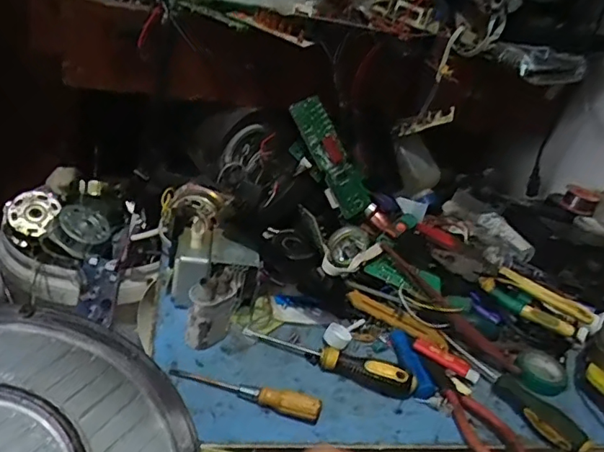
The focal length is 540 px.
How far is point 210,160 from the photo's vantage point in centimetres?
81.7

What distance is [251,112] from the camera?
835mm

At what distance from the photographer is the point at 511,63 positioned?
909 mm

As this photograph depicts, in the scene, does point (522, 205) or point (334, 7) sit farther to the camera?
point (522, 205)

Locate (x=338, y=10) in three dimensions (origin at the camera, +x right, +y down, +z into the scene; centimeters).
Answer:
(5.3, -31.2, 77.7)

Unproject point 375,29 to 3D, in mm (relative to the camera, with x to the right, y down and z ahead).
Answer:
(106, -282, 769)

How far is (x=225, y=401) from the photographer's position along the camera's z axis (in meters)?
0.53

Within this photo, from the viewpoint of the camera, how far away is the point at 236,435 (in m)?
0.51

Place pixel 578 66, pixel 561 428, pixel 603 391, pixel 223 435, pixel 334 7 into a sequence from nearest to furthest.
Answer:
pixel 223 435
pixel 561 428
pixel 603 391
pixel 334 7
pixel 578 66

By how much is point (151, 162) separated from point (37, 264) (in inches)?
8.94

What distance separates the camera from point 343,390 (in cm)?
58.6

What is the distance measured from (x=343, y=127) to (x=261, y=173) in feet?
0.48

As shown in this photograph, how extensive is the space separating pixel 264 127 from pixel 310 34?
0.540ft

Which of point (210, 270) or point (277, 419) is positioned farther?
point (210, 270)

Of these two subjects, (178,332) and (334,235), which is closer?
(178,332)

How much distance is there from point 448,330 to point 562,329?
0.16 metres

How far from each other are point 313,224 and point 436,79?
1.070 feet

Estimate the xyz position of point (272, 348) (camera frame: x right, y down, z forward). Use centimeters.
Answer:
(-3.4, 13.9, 60.8)

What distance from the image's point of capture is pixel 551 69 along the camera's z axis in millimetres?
914

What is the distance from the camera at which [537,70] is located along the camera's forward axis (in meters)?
0.91

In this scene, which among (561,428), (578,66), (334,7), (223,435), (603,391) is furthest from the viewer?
(578,66)

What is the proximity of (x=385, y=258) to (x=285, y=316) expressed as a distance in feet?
0.54

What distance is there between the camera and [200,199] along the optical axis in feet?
2.30
